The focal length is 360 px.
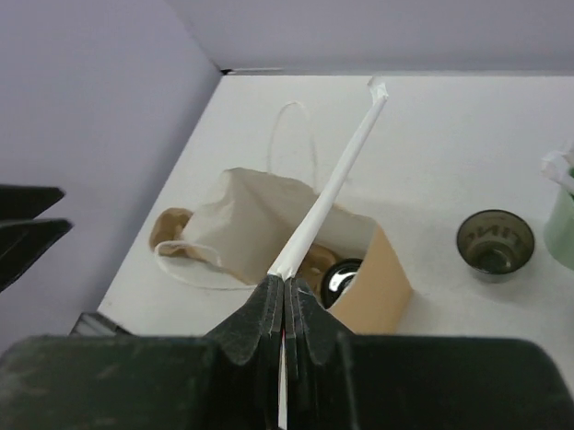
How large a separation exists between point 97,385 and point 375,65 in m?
0.873

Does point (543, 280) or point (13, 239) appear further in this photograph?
point (543, 280)

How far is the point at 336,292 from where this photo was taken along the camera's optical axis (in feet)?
1.565

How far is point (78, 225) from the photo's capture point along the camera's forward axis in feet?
2.697

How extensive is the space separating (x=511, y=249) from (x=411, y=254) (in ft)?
0.461

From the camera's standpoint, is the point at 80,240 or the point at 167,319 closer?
the point at 167,319

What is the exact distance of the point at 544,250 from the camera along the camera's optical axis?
1.668 ft

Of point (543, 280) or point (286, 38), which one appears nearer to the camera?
point (543, 280)

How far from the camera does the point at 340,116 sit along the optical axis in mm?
772

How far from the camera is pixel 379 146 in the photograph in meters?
0.697

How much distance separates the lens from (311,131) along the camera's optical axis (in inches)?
31.07

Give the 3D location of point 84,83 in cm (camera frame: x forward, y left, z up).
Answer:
(77.5, 43.8, 28.5)

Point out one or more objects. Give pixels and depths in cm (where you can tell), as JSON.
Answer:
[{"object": "straw", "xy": [333, 180]}, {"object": "coffee cup", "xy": [341, 277], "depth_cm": 48.3}]

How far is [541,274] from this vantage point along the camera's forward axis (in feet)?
1.634

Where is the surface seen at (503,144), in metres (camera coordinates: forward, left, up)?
(0.594, -0.357, 0.117)

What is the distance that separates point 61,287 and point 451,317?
807 millimetres

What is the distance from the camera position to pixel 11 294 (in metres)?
0.735

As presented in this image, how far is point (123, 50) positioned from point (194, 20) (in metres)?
0.206
